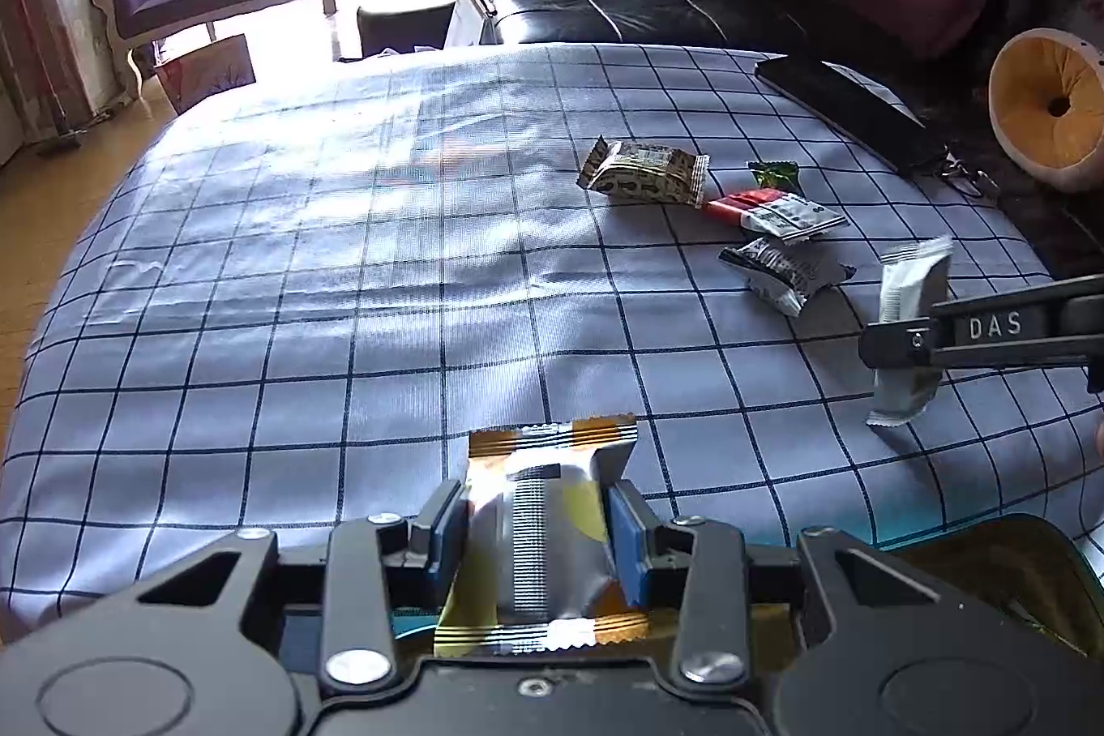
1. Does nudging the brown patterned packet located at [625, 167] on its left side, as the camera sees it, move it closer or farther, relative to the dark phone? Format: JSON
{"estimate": "closer"}
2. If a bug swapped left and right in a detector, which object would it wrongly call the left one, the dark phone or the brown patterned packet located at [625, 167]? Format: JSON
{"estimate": "the dark phone"}
